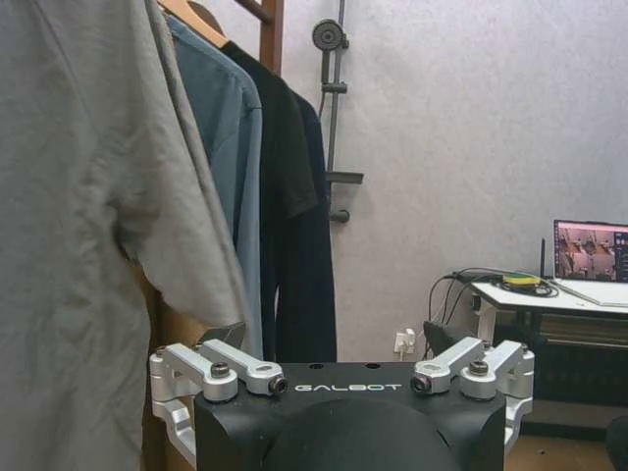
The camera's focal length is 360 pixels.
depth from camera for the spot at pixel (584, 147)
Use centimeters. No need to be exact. 147 cm
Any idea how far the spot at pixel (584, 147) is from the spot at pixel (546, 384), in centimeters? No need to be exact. 97 cm
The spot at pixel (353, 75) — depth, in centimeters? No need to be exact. 148 cm
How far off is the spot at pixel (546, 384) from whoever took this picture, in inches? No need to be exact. 54 in
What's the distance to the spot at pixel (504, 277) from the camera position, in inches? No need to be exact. 51 in
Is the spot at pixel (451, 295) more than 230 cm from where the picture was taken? no
